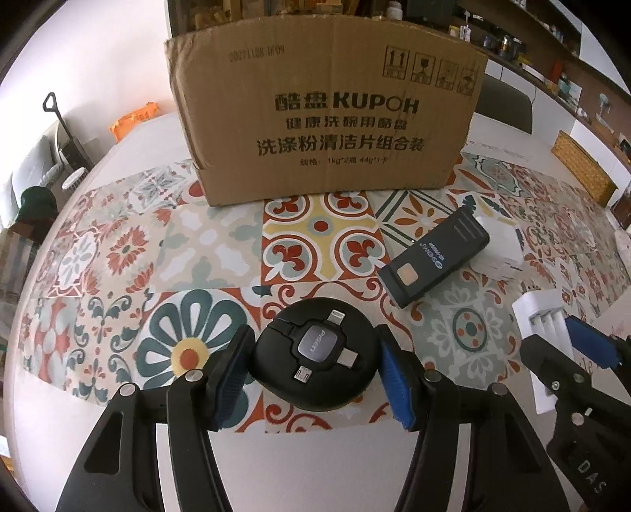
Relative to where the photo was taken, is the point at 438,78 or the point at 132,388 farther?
the point at 438,78

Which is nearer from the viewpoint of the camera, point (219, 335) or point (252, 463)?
point (252, 463)

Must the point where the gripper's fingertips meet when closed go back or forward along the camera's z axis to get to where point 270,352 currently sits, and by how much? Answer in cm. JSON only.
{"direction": "back", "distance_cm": 3.2}

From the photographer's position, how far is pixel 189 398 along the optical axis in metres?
0.062

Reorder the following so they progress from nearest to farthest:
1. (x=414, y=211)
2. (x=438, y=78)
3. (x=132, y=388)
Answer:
(x=132, y=388)
(x=438, y=78)
(x=414, y=211)

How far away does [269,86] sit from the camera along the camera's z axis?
0.117 metres

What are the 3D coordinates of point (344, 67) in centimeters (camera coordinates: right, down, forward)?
(1.9, -12.4, 11.1)

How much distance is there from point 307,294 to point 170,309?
9.6 cm

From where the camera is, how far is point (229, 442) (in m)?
0.100

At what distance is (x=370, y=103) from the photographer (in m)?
0.135

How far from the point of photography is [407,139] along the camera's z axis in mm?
162

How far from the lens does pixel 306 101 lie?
0.426 ft

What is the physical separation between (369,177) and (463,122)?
10.1 centimetres

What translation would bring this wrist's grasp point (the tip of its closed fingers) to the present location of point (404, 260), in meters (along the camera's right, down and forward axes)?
(0.053, -0.039, 0.003)

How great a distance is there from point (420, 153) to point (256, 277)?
0.166 metres

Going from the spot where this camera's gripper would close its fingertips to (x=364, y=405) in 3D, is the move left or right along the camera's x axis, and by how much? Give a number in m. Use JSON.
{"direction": "right", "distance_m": 0.028}

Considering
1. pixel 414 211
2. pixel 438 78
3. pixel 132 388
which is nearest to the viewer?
pixel 132 388

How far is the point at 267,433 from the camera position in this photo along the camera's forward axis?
10.5 centimetres

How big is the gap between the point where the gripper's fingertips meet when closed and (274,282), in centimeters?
4.4

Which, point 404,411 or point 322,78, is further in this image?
point 322,78

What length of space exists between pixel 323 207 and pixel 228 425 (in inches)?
6.83

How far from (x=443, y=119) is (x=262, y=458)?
25.8cm

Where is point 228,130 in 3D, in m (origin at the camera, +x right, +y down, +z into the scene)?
(-0.057, -0.093, 0.139)

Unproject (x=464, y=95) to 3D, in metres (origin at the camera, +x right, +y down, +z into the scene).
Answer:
(0.117, -0.134, 0.123)

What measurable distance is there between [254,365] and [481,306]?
0.514ft

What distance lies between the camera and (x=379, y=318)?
14.3cm

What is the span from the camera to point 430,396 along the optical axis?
0.219 feet
